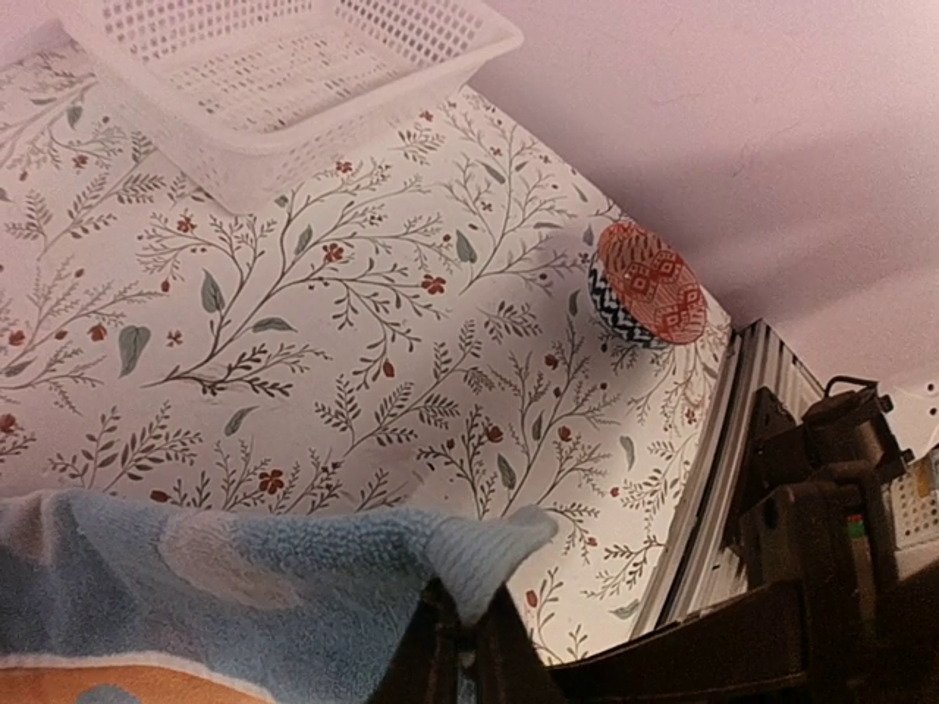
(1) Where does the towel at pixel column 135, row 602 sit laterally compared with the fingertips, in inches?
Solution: Left 5.7 inches
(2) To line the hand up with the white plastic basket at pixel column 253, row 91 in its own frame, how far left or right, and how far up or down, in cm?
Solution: Left 18.8 centimetres / up 12.7 centimetres
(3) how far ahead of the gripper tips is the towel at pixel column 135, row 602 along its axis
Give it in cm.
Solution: 4.0 centimetres
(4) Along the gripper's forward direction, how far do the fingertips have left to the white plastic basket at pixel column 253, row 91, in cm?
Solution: 37.2 centimetres
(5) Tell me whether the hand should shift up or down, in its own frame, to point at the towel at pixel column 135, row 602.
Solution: Down
